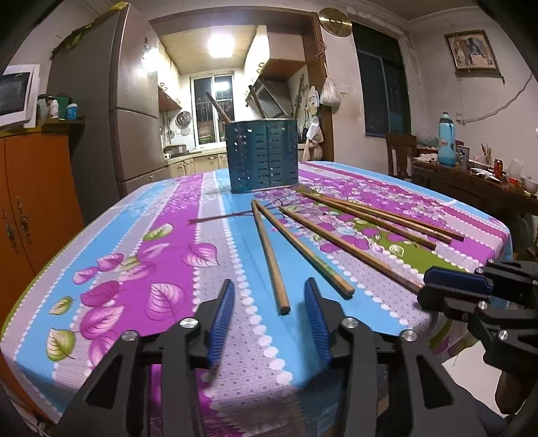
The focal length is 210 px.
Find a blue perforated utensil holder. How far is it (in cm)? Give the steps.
Pixel: (262, 155)
Opposite edges: (227, 158), (297, 153)
Span in pixels = √((297 - 227)² + (158 - 153)²) = 70 px
Physical span ≈ 13.8 cm
Distance from the camera = focal length · physical span / span in pixels = 210 · 13.8 / 70 = 41.4 cm
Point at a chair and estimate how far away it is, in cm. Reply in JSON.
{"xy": [400, 155], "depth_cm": 168.1}
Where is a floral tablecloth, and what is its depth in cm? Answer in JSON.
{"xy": [161, 255], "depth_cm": 19.5}
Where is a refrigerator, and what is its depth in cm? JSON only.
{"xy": [128, 111], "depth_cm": 70.3}
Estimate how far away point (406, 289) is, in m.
0.123
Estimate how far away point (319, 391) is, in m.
0.076
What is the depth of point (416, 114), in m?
1.655
